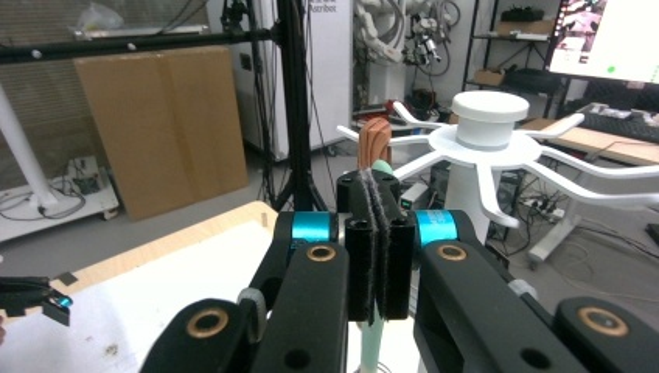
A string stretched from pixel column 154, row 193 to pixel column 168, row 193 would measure 0.07m.
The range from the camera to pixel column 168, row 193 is 1.98m.
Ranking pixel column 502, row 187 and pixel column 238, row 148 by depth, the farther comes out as pixel column 238, row 148.
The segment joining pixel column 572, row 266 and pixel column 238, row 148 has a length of 1.89m.
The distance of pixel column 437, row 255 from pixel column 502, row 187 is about 1.72m.
